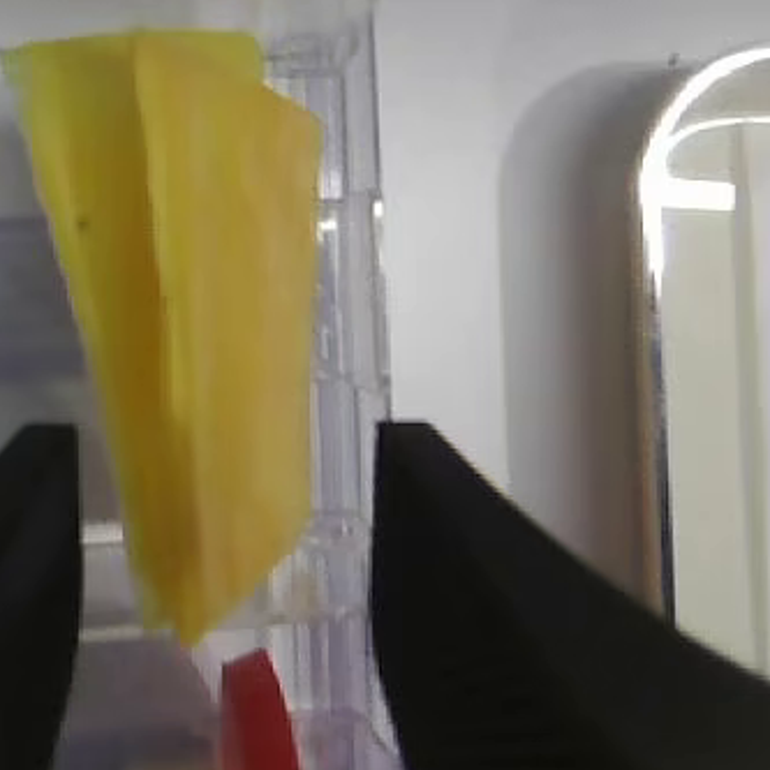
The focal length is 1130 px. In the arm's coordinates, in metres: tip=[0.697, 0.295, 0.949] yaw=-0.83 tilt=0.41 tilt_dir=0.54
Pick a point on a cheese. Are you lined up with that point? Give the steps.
Cheese: at (174, 308)
Going straight down, the gripper lands at: (202, 448)
Offset right in the image ≈ -0.004 m
Offset up in the image ≈ 0.020 m
Image right, in the arm's axes = (cos(yaw), sin(yaw)) = (cos(-0.83), sin(-0.83)) = (0.675, -0.738)
Image up, in the arm's axes = (-sin(yaw), cos(yaw)) = (0.738, 0.675)
Move = offset right · image right + offset up · image up = -0.004 · (0.675, -0.738) + 0.020 · (0.738, 0.675) = (0.012, 0.016) m
Target = tip + move = (0.697, 0.295) + (0.012, 0.016) = (0.709, 0.311) m
Length of the move = √(0.012² + 0.016²) = 0.02000 m
Lined up (within 0.02 m)? 0.02000 ≥ 0.02, so no
